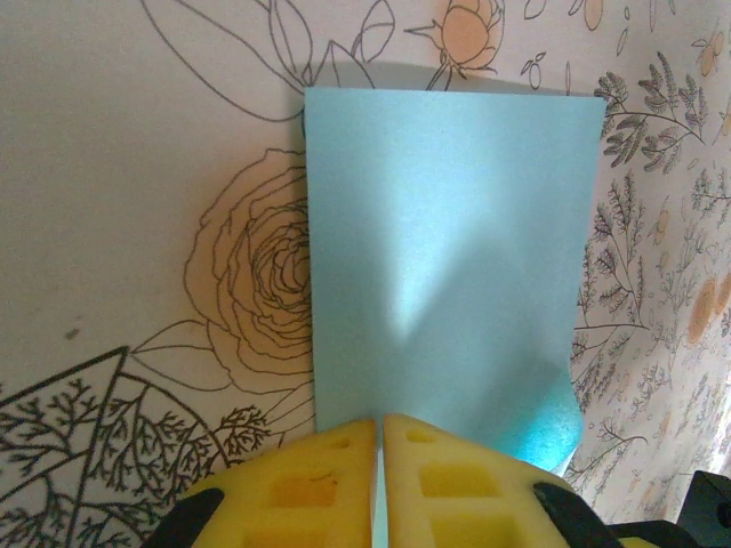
Q1. Next, the distance between the spot at pixel (463, 470) and the spot at pixel (450, 362). Report lengths in centimetres.
A1. 3.1

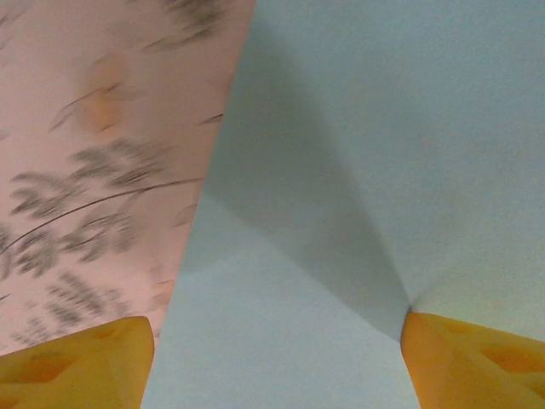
Q2. Next, the distance between the spot at pixel (158, 92) and the spot at pixel (79, 206). Report lengths in centimetres.
A2. 5.0

